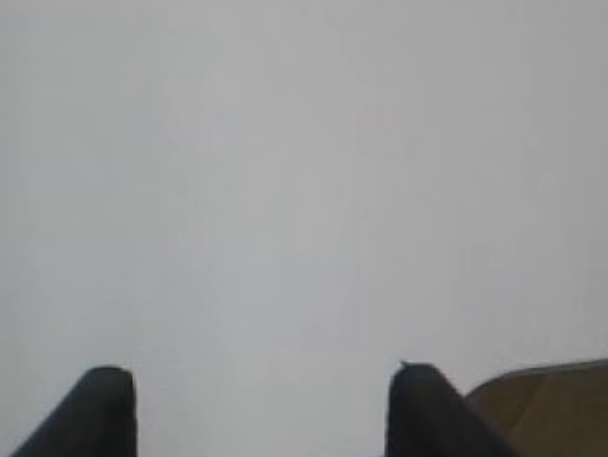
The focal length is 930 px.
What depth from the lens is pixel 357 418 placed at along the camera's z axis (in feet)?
1.080

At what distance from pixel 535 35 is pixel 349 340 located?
0.152m

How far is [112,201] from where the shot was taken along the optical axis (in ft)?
1.121

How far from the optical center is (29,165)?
0.342 metres

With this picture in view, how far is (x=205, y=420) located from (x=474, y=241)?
0.120 m

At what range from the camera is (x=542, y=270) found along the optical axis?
0.356 m

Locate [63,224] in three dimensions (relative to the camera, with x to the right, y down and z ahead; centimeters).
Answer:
(-8.8, -0.1, 33.6)

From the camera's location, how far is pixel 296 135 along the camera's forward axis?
360 mm

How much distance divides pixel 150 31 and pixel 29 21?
4.8 centimetres

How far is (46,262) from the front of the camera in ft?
1.087

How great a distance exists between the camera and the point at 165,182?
34.7cm

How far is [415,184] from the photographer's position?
360 millimetres

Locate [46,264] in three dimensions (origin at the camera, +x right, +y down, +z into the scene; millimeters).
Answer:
(-93, 13, 331)

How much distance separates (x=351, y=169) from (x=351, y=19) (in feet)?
0.217

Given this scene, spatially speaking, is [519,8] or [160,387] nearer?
[160,387]

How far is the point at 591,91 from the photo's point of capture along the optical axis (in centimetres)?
38.3

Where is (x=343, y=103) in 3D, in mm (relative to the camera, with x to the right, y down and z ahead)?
(16, -49, 367)

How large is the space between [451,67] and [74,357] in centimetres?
18.6

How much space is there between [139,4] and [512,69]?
0.502ft
